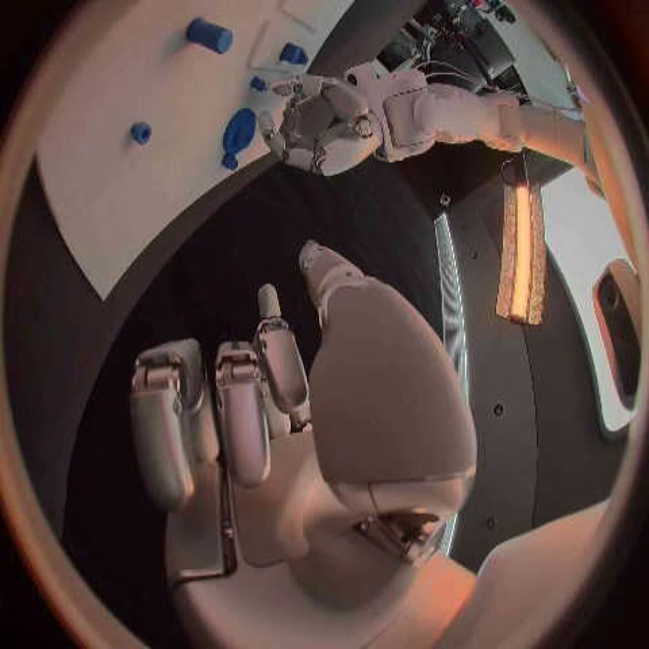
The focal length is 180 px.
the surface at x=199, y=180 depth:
7.7 in
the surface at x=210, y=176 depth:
8.4 in
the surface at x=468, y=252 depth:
71.9 in
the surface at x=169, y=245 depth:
9.0 in
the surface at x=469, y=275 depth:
67.8 in
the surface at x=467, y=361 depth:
56.3 in
